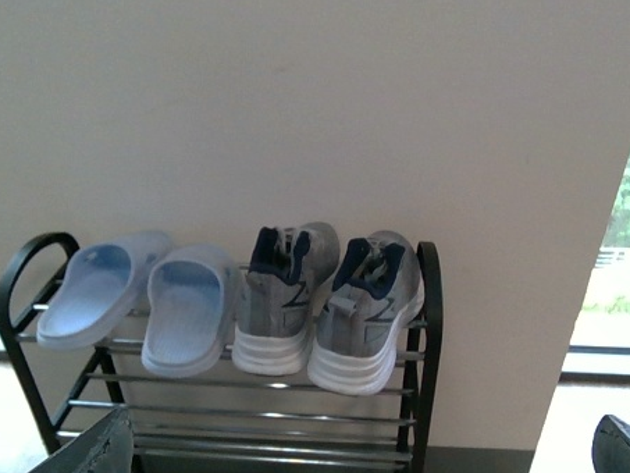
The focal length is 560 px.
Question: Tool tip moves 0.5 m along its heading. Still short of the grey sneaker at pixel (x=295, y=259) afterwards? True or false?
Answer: false

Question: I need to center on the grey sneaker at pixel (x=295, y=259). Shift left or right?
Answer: left

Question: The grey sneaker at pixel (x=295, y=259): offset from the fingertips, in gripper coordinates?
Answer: 0.031 m to the left, 0.151 m down, 0.388 m forward

